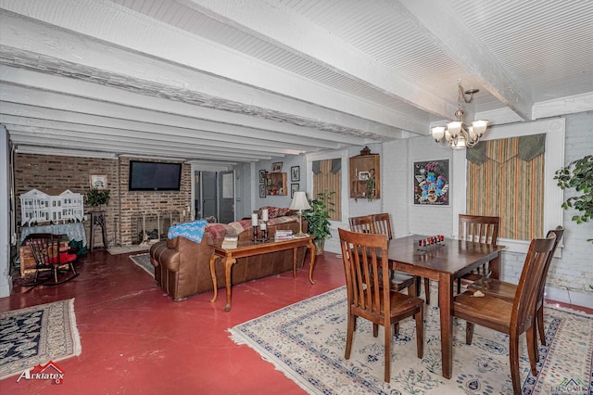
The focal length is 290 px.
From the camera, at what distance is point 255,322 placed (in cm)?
298

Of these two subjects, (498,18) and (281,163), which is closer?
(498,18)

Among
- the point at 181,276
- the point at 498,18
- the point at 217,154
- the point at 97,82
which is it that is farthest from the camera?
the point at 217,154

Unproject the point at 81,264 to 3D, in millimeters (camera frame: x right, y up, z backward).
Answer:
(-3972, -1239, -5379)

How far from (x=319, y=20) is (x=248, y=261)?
3.14 metres

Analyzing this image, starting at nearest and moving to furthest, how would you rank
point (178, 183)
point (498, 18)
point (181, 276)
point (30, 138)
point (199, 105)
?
point (498, 18) < point (199, 105) < point (181, 276) < point (30, 138) < point (178, 183)

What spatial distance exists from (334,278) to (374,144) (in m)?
2.66

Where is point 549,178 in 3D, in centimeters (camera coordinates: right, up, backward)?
(314, 24, -361)

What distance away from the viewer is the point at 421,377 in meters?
2.12

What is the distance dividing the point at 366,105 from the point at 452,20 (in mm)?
1685

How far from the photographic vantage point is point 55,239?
4.33m

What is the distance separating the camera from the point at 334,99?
310 centimetres

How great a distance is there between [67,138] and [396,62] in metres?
5.11

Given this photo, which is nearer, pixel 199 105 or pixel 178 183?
pixel 199 105

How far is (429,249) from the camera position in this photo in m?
2.77

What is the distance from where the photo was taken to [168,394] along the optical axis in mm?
1952

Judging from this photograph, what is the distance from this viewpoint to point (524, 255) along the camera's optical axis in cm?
392

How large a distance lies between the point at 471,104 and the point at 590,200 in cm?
165

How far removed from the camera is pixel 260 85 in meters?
2.45

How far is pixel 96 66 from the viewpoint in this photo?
2080 millimetres

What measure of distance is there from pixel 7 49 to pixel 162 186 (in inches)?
248

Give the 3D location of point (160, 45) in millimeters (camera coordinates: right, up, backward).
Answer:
(-873, 975, -1877)

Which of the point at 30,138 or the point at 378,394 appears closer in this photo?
the point at 378,394
